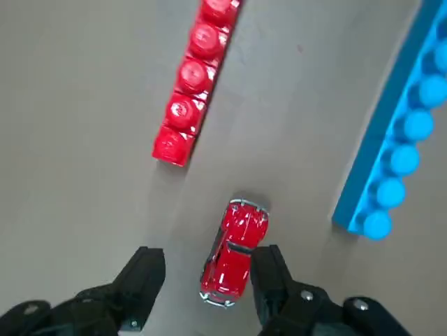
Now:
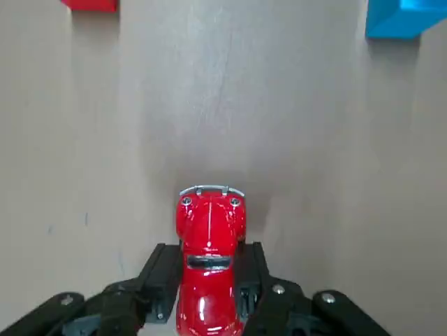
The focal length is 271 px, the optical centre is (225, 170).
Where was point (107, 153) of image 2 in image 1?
[155, 240]
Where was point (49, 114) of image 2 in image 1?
[129, 205]
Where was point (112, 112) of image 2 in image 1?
[168, 219]
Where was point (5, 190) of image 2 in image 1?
[84, 237]
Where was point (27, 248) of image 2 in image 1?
[83, 275]
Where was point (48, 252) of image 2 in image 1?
[95, 282]
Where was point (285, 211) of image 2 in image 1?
[244, 308]
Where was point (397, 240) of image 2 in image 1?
out of view
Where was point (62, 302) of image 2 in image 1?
on the gripper
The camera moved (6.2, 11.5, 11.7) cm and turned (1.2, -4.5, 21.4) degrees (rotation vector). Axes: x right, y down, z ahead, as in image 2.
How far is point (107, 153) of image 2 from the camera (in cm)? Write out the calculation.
In image 1: (155, 240)
Lens distortion: small
Without the rotation = (155, 240) rotated by (-1.2, 4.5, -21.4) degrees = (207, 262)
Disparity in y = 262 − 153 = 109 px
Pixels from centre = 262 − 170 = 92 px
Depth = (focal length × move down − pixels from centre × move ahead) ÷ disparity = (271 × 11.5 − 92 × 11.7) ÷ 109 = (3116.5 − 1076.4) ÷ 109 = 2040.1 ÷ 109 = 18.7 cm
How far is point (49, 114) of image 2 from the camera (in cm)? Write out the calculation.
In image 1: (129, 205)
Lens distortion: small
Without the rotation = (129, 205) rotated by (-1.2, 4.5, -21.4) degrees = (171, 238)
Disparity in y = 238 − 114 = 124 px
Pixels from centre = 238 − 170 = 68 px
Depth = (focal length × move down − pixels from centre × move ahead) ÷ disparity = (271 × 11.5 − 68 × 11.7) ÷ 124 = (3116.5 − 795.6) ÷ 124 = 2320.9 ÷ 124 = 18.7 cm
